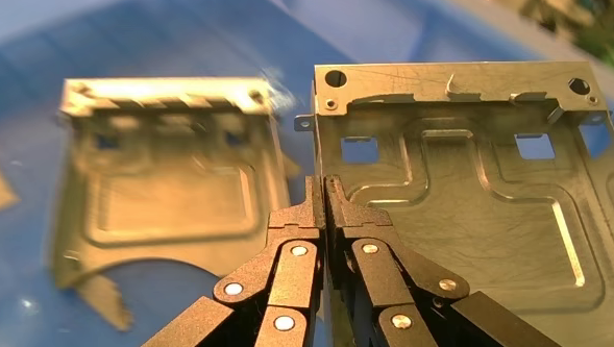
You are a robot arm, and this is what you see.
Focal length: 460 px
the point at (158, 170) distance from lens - 0.28 meters.
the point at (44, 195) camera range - 0.26 meters.
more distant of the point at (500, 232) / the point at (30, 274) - The point at (30, 274).
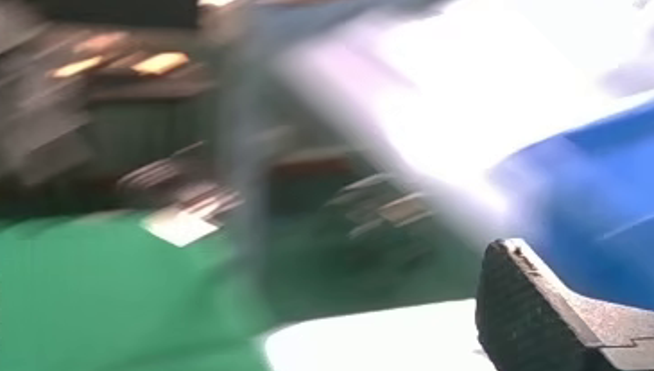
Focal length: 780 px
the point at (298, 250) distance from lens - 2.86 meters.
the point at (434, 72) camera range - 0.70 meters.
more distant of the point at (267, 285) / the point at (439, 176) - The point at (267, 285).
